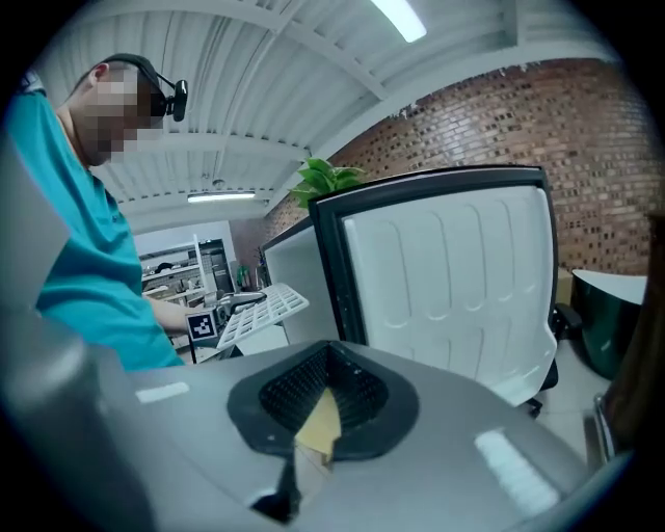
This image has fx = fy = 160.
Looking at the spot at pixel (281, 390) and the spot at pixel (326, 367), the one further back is the spot at pixel (326, 367).
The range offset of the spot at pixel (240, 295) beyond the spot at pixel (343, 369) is 0.249 meters.
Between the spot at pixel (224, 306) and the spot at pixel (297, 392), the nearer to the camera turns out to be the spot at pixel (297, 392).
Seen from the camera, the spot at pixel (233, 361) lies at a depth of 0.069 meters.
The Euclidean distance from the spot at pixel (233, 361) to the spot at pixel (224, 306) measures 0.307 meters.
